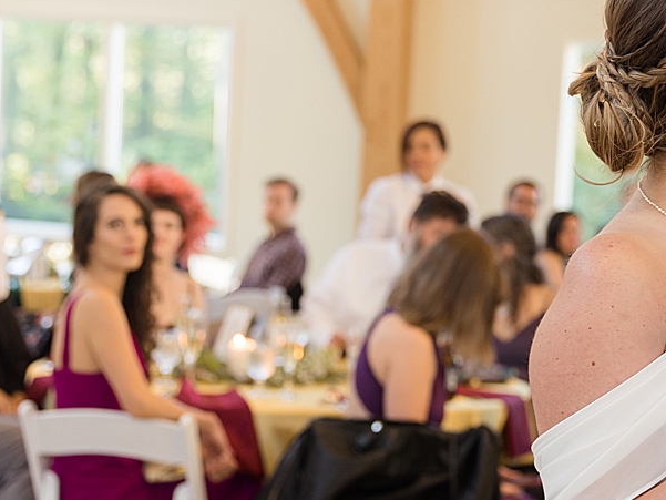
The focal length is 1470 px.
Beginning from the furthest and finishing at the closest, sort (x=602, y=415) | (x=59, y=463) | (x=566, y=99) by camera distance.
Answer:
(x=566, y=99)
(x=59, y=463)
(x=602, y=415)

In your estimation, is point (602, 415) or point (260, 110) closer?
point (602, 415)

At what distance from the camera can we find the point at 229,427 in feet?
14.8

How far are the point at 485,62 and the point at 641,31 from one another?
969 cm

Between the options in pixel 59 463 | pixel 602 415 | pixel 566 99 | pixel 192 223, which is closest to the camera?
pixel 602 415

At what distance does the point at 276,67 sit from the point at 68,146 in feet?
6.95

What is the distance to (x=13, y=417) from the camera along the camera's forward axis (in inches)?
197

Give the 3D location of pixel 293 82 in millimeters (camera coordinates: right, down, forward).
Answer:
(-304, -1317, 11855)

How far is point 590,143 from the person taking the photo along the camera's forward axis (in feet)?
5.64

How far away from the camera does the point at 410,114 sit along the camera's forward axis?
37.3ft

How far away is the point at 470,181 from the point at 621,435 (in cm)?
989

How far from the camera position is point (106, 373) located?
4.37 meters

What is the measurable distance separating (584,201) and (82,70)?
14.2 ft

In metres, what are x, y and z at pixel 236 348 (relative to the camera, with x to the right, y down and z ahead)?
(-0.32, 0.33, 5.00)

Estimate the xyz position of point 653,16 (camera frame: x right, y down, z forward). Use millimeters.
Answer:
(352, -258, 1615)

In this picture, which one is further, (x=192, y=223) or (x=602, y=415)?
(x=192, y=223)

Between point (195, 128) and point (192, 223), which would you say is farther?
point (195, 128)

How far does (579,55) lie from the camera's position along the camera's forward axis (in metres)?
11.1

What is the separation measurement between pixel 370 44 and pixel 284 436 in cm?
704

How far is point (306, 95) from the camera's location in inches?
466

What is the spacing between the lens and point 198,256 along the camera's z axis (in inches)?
481

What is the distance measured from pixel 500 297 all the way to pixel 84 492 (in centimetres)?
134

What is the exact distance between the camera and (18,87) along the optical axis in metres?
12.9
